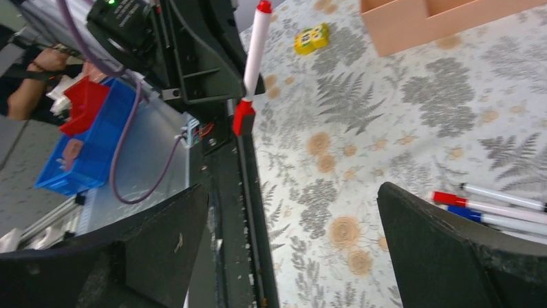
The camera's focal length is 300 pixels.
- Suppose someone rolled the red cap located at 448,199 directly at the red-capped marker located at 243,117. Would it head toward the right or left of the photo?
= left
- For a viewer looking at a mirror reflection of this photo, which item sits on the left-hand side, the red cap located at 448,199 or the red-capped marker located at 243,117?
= the red cap
